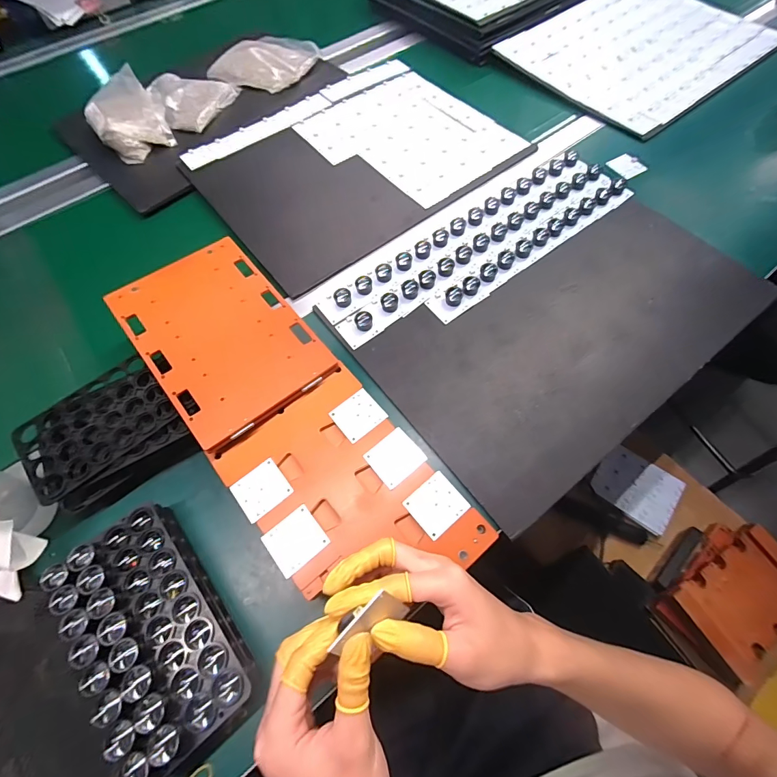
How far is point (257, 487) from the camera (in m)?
0.367
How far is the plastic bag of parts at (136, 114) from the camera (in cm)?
66.3
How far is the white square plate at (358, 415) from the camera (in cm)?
40.0
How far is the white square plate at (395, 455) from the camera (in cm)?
37.7
